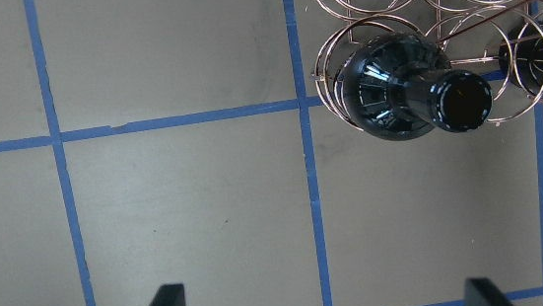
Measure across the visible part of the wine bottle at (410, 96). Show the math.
Real span ≈ 6.5 cm
Opposite edges: (382, 137), (442, 53)
Span in pixels = √((442 − 382)² + (137 − 53)²) = 103 px
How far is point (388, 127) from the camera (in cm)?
28.9
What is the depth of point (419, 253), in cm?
47.7
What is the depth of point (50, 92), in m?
0.440
